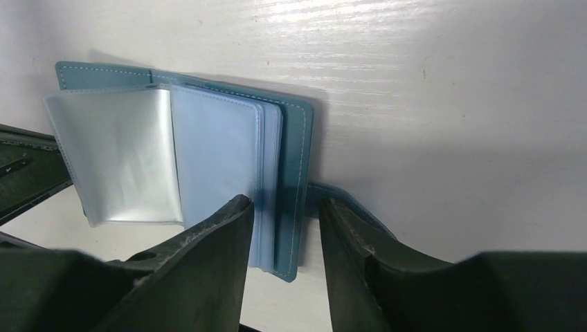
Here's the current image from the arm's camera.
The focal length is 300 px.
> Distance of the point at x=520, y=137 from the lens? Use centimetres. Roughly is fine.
about 11 cm
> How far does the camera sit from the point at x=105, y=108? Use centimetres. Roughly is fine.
about 15 cm
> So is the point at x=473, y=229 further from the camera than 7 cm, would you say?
yes
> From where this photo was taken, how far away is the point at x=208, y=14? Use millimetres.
about 142 mm
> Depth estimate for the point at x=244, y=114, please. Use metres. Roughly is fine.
about 0.14 m
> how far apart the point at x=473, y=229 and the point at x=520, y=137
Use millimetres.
about 43 mm
